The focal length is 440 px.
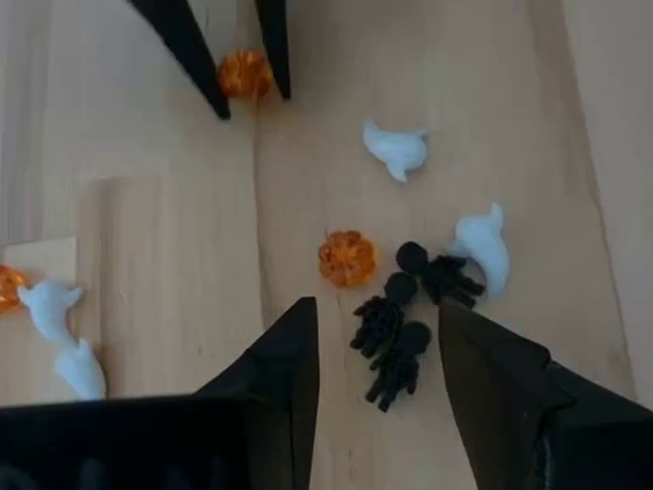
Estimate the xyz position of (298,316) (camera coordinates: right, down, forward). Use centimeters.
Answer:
(-0.6, 1.5, 9.3)

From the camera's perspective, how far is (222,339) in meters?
0.190

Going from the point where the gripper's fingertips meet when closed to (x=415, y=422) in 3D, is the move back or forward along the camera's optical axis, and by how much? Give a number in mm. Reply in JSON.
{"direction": "forward", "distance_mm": 55}

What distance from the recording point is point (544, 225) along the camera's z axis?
0.162 metres

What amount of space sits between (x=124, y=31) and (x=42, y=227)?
4.18 inches

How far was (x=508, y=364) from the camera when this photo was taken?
0.073 m

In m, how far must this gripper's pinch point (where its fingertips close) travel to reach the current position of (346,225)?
0.081

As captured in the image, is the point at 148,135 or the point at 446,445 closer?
the point at 446,445

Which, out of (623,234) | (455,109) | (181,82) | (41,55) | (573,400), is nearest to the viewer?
(573,400)

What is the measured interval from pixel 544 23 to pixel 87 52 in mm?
221

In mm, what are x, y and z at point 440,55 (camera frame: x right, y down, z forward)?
(49, -81, 184)

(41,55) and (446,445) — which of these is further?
(41,55)

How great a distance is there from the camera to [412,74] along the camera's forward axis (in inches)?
7.33

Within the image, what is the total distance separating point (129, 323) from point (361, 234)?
0.112 metres

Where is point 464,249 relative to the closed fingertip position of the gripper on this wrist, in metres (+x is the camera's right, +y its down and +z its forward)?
(0.033, -0.018, 0.054)

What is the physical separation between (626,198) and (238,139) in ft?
0.532

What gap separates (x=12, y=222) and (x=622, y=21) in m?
0.292

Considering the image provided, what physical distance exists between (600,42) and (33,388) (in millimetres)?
288

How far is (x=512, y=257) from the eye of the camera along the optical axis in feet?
0.536

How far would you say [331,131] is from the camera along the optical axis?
0.631 feet

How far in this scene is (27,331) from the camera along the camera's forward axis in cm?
21.7

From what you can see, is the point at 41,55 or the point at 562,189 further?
the point at 41,55

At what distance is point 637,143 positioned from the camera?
0.157 metres

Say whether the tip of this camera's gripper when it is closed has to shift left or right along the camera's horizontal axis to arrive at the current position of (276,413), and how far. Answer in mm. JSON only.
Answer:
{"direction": "left", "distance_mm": 26}

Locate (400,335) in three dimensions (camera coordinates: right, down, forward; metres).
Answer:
(0.028, 0.034, 0.162)

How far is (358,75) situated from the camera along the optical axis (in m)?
0.193

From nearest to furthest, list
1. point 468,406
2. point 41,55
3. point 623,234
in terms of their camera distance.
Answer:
point 468,406 < point 623,234 < point 41,55
